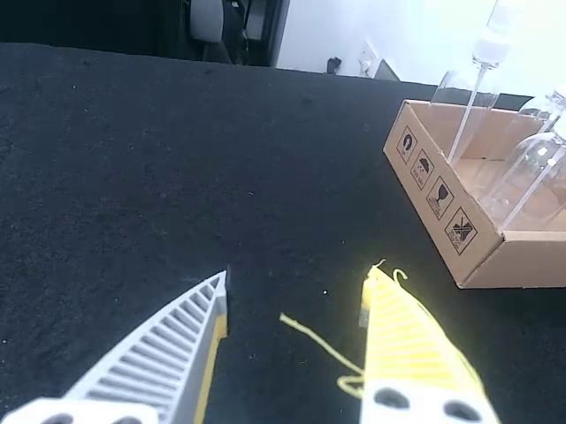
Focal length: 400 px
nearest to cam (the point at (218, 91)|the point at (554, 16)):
The point at (218, 91).
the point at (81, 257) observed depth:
9 inches.
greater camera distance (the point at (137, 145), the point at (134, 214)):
The point at (137, 145).
